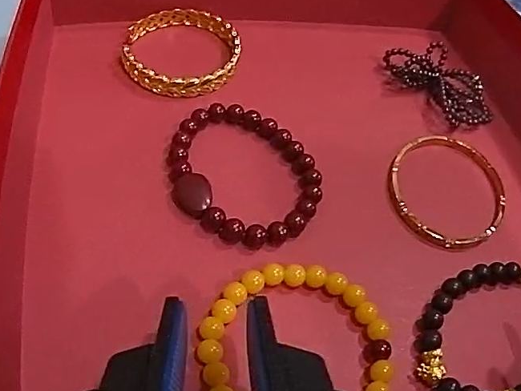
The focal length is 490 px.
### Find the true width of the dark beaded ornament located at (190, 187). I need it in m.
about 0.062 metres

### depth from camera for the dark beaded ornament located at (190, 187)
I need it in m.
about 0.175 metres

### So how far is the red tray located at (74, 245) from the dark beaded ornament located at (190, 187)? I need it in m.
about 0.045 metres

